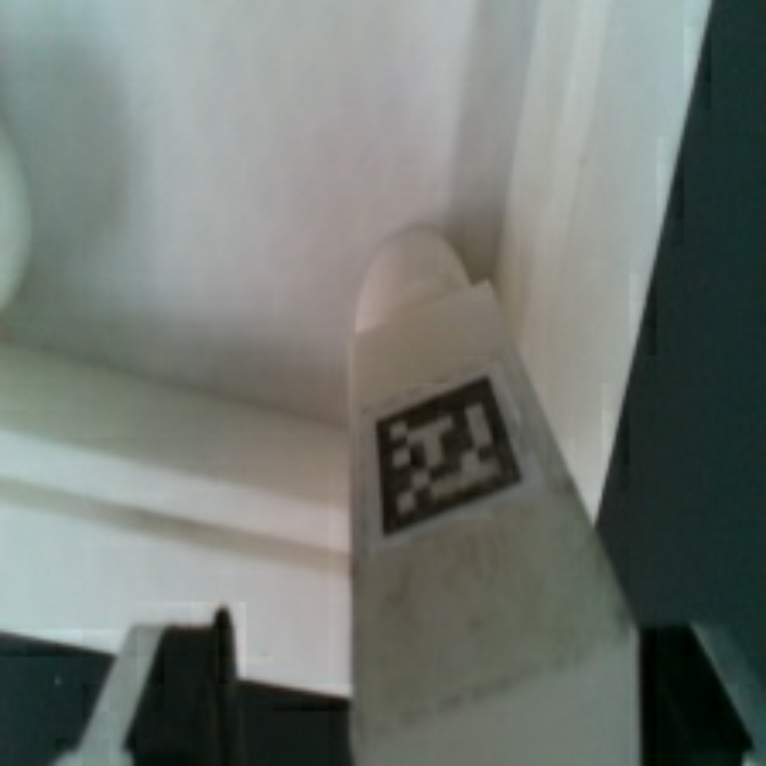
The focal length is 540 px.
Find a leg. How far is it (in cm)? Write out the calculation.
Position in the image: (446, 480)
Edge pixels: (350, 503), (579, 500)
Span in the image = √((579 − 350)² + (503 − 500)²) = 229 px
Real span ≈ 3.3 cm
Distance = focal length × real span ÷ span in the image = 540 × 3.3 ÷ 229 = 7.8 cm
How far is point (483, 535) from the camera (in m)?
0.074
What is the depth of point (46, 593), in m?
0.131
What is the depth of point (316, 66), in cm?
13.3
